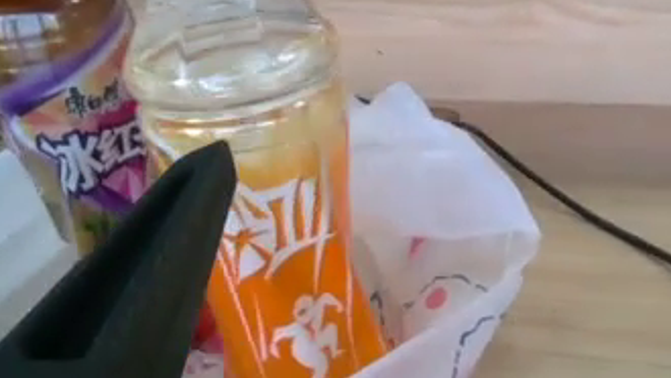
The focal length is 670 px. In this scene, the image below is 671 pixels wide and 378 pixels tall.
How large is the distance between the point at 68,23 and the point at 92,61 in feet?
0.053

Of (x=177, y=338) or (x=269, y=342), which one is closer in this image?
(x=177, y=338)

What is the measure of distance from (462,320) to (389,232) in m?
0.064

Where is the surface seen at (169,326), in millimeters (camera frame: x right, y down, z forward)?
(-22, 19, 98)

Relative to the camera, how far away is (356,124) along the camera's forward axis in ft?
1.036

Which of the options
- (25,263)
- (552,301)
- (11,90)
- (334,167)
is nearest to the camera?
(334,167)

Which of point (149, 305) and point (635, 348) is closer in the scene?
point (149, 305)

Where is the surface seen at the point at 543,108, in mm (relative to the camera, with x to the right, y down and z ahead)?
(172, -66, 533)

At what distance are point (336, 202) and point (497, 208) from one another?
88 millimetres

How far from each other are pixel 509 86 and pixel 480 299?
325 mm

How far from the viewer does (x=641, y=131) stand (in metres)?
0.471

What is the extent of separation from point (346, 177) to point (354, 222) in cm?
7.1

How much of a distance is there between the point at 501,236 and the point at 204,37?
15.4 centimetres

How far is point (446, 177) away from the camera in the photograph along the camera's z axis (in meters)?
0.301

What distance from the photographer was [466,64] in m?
0.554

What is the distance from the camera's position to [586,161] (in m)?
0.448

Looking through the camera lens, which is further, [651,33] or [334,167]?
[651,33]

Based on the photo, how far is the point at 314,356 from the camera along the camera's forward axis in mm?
253

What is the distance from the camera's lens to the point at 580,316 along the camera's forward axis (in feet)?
1.055

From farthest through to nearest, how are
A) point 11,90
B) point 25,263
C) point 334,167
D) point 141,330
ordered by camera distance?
point 25,263, point 11,90, point 334,167, point 141,330

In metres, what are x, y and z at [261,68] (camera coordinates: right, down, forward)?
(-0.021, -0.035, 0.201)

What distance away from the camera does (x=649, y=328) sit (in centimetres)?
30.3

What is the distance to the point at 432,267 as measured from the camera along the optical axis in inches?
12.16
